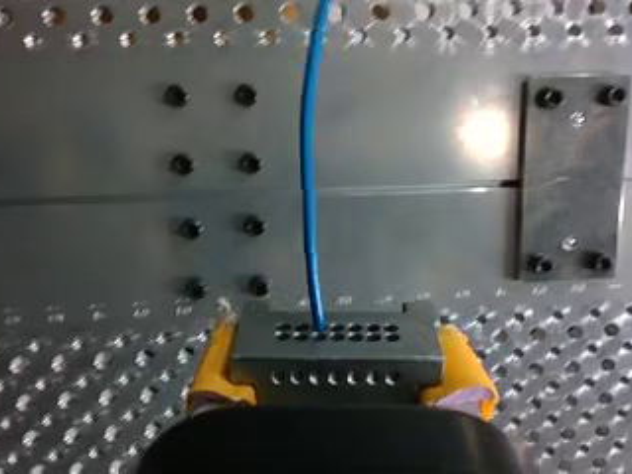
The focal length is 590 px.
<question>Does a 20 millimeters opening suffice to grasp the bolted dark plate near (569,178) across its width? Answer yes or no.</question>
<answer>No</answer>
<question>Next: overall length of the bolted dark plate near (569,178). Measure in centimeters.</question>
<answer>9.8 centimeters</answer>
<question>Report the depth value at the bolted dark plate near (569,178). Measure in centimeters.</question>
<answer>28.8 centimeters</answer>
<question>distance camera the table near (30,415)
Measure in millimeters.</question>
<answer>297 millimeters</answer>
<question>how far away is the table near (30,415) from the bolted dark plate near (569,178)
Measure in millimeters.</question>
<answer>289 millimeters</answer>
